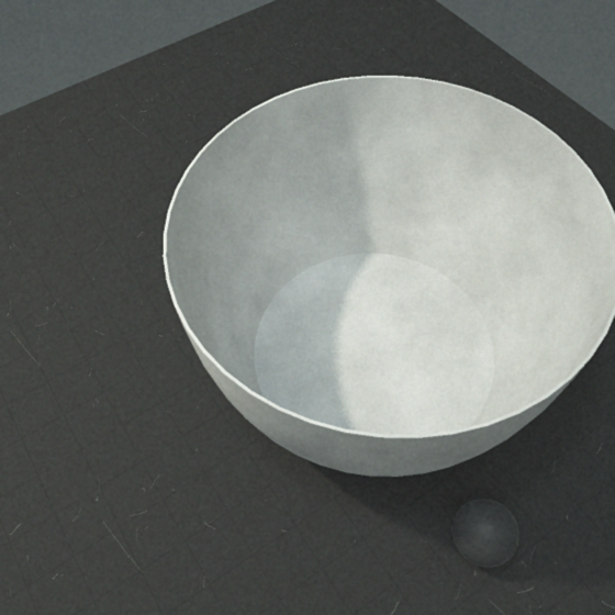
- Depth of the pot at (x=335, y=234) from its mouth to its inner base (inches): 5.4 inches
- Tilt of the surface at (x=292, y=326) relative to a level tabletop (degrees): 0 degrees
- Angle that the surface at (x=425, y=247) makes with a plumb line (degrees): 27 degrees
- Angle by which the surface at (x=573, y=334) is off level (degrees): 82 degrees
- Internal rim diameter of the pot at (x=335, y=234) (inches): 9.0 inches
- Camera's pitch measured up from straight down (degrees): 32 degrees
